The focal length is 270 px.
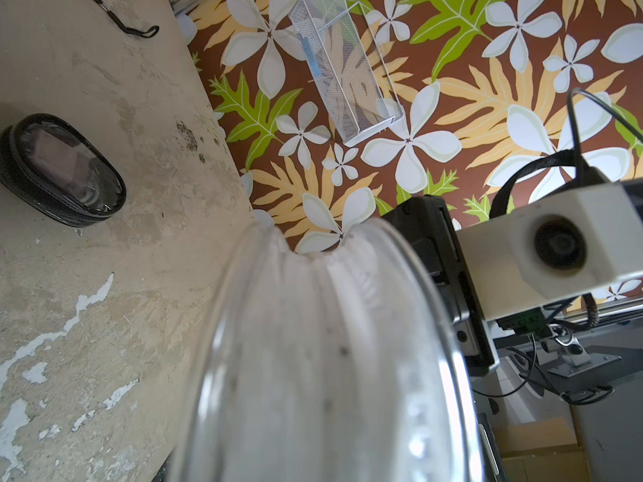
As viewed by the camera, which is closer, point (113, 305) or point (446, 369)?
point (446, 369)

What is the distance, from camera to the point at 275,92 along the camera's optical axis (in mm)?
684

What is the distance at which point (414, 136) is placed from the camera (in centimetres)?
65.0

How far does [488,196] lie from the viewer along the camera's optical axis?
2.147 feet

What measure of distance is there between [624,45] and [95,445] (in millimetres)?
1016

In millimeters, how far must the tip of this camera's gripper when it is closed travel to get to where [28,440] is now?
261

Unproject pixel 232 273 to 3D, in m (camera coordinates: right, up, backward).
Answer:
(-0.021, -0.007, -0.063)

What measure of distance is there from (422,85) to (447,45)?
0.086 metres

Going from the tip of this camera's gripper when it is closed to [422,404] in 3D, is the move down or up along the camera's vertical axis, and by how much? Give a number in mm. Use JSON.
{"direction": "up", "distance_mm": 21}

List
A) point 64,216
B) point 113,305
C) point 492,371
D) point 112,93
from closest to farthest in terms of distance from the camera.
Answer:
1. point 492,371
2. point 64,216
3. point 113,305
4. point 112,93

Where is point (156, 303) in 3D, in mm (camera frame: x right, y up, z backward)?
(-213, -75, -342)

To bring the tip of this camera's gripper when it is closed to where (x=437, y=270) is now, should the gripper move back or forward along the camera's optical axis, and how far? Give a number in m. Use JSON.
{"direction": "forward", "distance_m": 0.056}

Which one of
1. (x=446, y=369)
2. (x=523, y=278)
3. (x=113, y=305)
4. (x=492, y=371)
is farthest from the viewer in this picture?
(x=113, y=305)

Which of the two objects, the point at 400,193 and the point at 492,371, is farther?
the point at 400,193

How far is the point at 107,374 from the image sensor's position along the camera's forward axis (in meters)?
0.264

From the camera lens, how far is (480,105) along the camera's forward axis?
61.4 cm

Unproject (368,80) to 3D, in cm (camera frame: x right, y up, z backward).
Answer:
(11.0, 35.2, -63.6)

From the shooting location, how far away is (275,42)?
657 mm

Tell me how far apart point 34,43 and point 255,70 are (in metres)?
0.466

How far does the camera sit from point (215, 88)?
0.706m

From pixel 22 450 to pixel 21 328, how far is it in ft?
0.277

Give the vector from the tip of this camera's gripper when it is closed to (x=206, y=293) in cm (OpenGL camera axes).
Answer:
(-18.5, -3.1, -33.9)

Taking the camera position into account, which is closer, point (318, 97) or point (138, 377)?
point (138, 377)

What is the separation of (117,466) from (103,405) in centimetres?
27.3

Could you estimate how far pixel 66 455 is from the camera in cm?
21.8

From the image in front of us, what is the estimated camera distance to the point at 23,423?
19.9 cm

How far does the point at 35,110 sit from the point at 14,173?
9.5 cm
